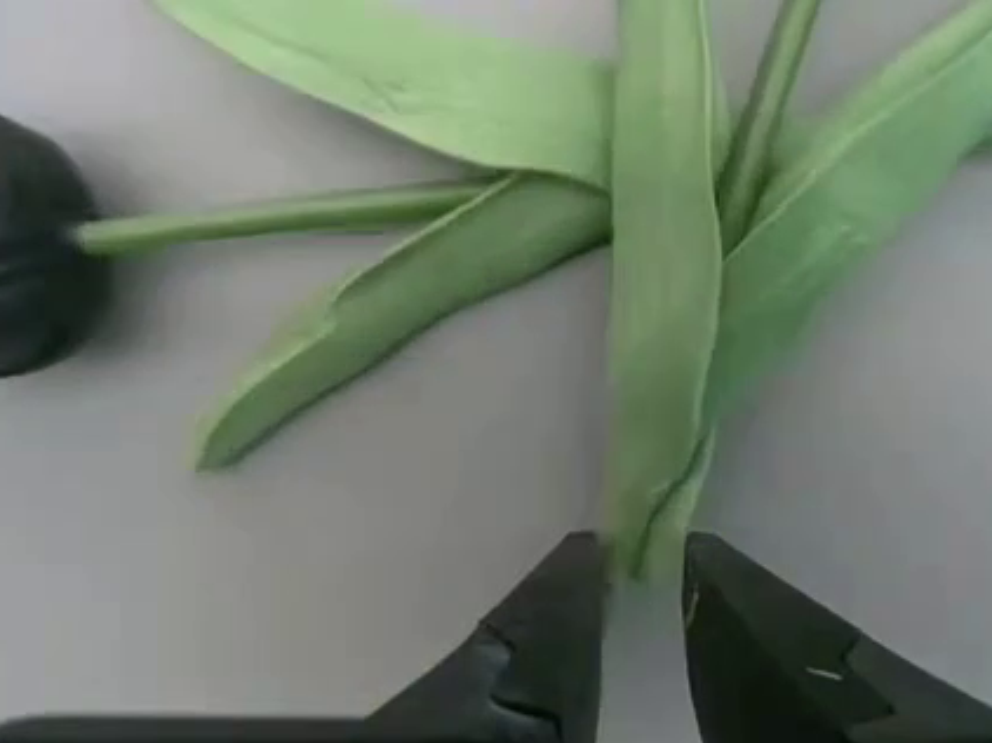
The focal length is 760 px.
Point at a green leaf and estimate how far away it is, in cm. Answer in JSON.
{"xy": [668, 245], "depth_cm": 10.1}
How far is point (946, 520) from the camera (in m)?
0.120
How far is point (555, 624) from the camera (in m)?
0.074
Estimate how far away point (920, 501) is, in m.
0.119
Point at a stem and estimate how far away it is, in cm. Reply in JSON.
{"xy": [391, 208], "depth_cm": 11.3}
